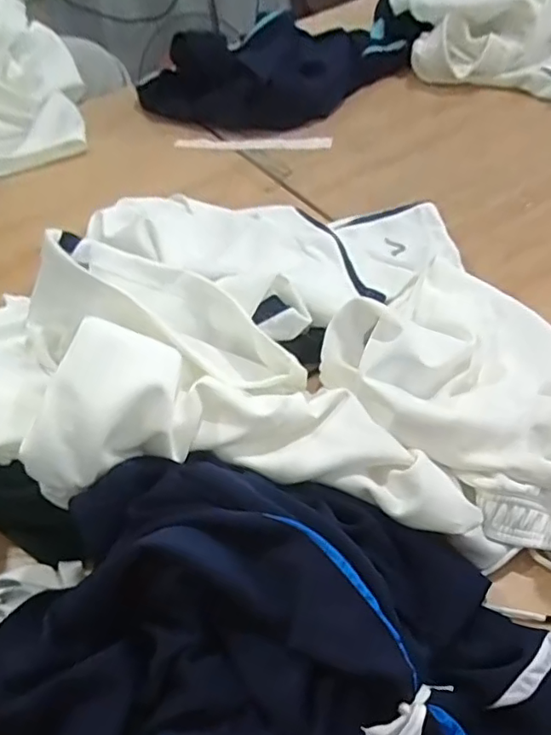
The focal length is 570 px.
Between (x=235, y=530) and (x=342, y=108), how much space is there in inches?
32.32

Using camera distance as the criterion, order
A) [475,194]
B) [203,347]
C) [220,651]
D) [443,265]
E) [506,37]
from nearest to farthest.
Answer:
[220,651] < [203,347] < [443,265] < [475,194] < [506,37]

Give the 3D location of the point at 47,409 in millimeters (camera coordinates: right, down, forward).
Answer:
(-161, 39, 422)

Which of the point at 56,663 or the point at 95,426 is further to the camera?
the point at 95,426

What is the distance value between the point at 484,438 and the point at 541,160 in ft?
1.868

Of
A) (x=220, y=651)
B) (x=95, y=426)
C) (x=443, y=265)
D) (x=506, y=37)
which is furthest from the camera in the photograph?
(x=506, y=37)

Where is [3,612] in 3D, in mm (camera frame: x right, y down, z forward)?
(-215, 199, 431)

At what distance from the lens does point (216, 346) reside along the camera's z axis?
0.575 meters

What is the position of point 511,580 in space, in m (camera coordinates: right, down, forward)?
(0.192, 0.176, 0.425)

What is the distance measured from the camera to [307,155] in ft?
3.069

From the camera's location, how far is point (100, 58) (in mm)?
1204

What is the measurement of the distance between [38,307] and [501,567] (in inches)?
18.21

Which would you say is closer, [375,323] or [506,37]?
[375,323]

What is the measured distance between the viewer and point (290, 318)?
1.920 ft

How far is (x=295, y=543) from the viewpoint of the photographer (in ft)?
1.204

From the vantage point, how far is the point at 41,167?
3.337 feet

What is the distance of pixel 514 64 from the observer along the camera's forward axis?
3.301 feet

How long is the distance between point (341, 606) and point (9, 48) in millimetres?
1136

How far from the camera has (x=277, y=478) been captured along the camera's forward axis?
46.4 cm

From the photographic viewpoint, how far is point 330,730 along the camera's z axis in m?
0.312

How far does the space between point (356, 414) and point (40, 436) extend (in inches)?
9.74

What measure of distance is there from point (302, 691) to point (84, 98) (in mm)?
1103

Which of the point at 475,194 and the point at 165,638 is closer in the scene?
the point at 165,638
